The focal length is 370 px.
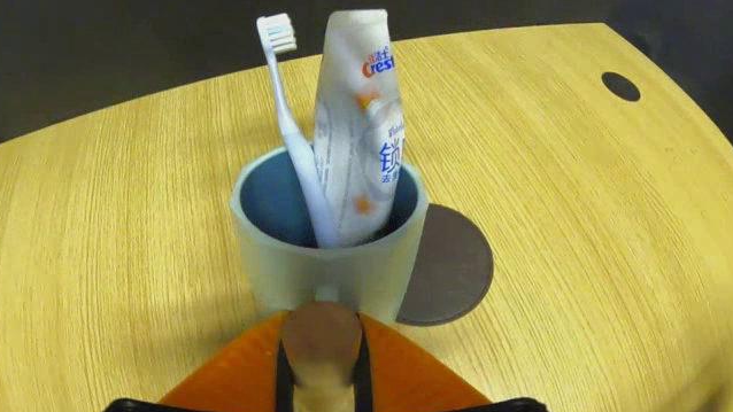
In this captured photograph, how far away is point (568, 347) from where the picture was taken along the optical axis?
0.235 m

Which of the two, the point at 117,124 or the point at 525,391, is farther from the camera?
the point at 117,124

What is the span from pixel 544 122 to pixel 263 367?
356 mm

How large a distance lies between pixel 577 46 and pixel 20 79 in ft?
2.258

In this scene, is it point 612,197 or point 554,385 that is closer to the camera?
point 554,385

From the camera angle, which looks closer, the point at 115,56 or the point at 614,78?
the point at 115,56

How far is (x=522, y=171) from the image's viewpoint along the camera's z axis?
30.8 cm

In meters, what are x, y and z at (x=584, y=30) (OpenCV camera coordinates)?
(0.360, -0.294, 0.443)

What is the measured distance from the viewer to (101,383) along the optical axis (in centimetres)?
19.4

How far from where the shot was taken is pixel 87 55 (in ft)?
0.767

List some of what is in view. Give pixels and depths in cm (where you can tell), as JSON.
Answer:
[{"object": "desktop", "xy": [75, 224], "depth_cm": 25.5}, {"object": "toothpaste", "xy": [359, 119]}, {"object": "cup", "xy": [326, 247]}]

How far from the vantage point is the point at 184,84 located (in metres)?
0.323

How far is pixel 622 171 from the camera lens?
31.5cm

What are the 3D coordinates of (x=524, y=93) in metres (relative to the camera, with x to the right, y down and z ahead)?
(0.177, -0.132, 0.358)

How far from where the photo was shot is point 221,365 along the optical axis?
0.095 m

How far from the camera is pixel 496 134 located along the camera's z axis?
1.072 feet

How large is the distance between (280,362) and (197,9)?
300 mm

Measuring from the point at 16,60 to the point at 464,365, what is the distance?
1.561 ft
